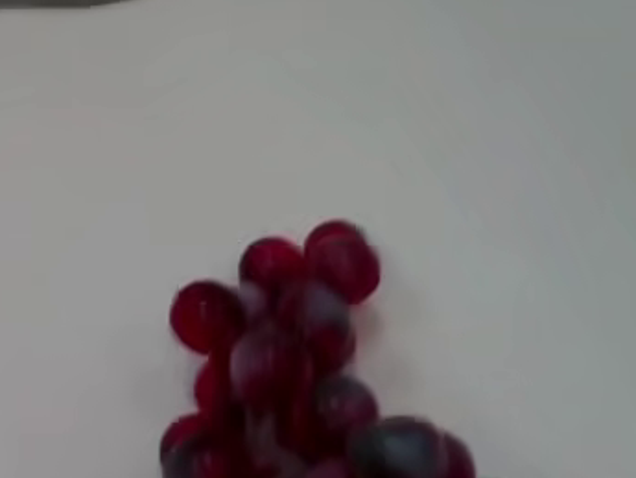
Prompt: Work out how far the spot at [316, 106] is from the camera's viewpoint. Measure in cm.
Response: 37.1 centimeters

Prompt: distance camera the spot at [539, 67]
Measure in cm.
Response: 37.5 centimeters

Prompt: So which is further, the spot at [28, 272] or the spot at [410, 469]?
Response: the spot at [28, 272]

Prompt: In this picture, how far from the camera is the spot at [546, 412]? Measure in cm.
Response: 27.4 centimeters

